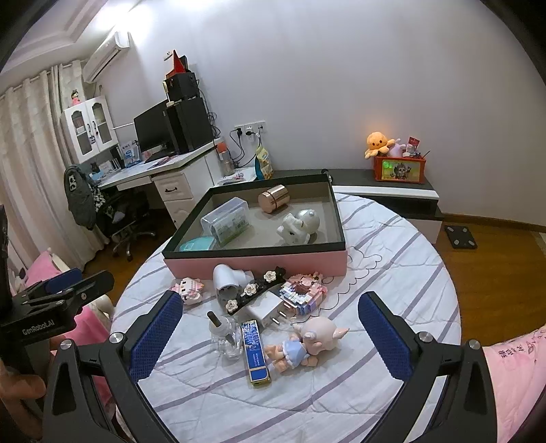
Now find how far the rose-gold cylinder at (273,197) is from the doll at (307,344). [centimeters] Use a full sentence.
The distance of the doll at (307,344) from the rose-gold cylinder at (273,197) is about 30.1 centimeters.
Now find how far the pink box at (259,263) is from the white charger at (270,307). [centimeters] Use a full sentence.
The distance of the white charger at (270,307) from the pink box at (259,263) is about 6.6 centimeters.
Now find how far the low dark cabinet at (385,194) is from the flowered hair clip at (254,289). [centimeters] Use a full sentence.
The distance of the flowered hair clip at (254,289) from the low dark cabinet at (385,194) is about 104.3 centimeters.
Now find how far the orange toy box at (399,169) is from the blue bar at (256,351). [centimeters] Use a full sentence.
The distance of the blue bar at (256,351) from the orange toy box at (399,169) is about 125.3 centimeters.
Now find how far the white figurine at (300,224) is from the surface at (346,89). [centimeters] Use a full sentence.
The distance of the surface at (346,89) from the white figurine at (300,224) is about 122.8 centimeters.
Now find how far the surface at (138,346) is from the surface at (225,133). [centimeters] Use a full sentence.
The distance of the surface at (225,133) from the surface at (138,346) is about 166.8 centimeters.
